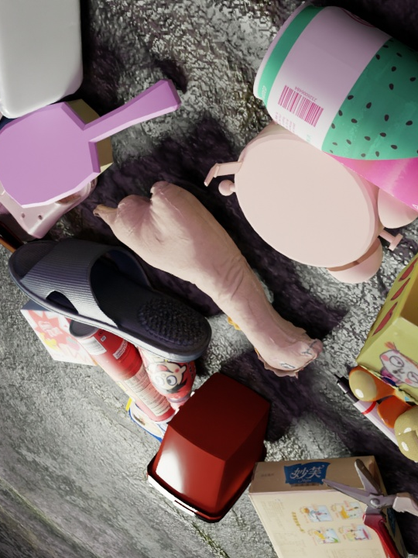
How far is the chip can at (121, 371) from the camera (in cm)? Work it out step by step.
Edge pixels: (72, 319), (169, 420)
True size parallel to the image plane ≈ 18.3 cm
Apparent size = √((169 − 72)² + (420 − 319)²) = 140 px
Focal length ≈ 710 px
Depth = focal length × true size ÷ apparent size = 710 × 18.3 ÷ 140 = 92.8 cm
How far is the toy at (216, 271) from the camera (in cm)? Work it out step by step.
Edge pixels: (130, 194), (317, 356)
True size parallel to the image plane ≈ 26.5 cm
Apparent size = √((317 − 130)² + (356 − 194)²) = 247 px
Depth = focal length × true size ÷ apparent size = 710 × 26.5 ÷ 247 = 76.2 cm
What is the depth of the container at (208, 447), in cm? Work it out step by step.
Edge pixels: (248, 387), (176, 504)
True size parallel to the image plane ≈ 17.9 cm
Apparent size = √((248 − 176)² + (504 − 387)²) = 137 px
Depth = focal length × true size ÷ apparent size = 710 × 17.9 ÷ 137 = 92.8 cm
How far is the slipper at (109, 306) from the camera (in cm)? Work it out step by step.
Edge pixels: (12, 252), (211, 335)
True size parallel to the image plane ≈ 25.2 cm
Apparent size = √((211 − 12)² + (335 − 252)²) = 216 px
Depth = focal length × true size ÷ apparent size = 710 × 25.2 ÷ 216 = 82.8 cm
